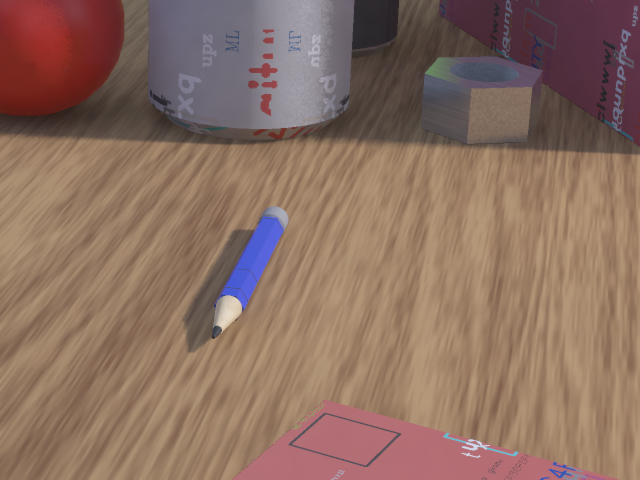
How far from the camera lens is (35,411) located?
41.6cm

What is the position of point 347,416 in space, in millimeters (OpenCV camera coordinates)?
(6, 36, 359)

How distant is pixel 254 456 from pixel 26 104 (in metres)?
0.239

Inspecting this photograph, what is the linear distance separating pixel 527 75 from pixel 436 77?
0.110 feet

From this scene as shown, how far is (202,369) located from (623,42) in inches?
9.90

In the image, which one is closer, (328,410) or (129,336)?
(328,410)

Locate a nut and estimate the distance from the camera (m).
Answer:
(481, 100), 0.611 m

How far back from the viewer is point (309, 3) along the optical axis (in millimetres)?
592

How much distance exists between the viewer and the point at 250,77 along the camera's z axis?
23.43 inches

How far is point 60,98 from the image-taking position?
0.604m

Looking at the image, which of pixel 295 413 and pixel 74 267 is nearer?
pixel 295 413

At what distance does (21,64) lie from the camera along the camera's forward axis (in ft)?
1.933

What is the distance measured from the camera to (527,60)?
700mm

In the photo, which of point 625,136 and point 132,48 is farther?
point 132,48

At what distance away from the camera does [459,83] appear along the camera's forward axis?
0.613 m

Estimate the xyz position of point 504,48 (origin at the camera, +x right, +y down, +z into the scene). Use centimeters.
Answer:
(7.5, -7.8, 72.0)

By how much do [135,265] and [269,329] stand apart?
0.056 m

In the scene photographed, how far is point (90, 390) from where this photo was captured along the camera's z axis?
1.403 ft
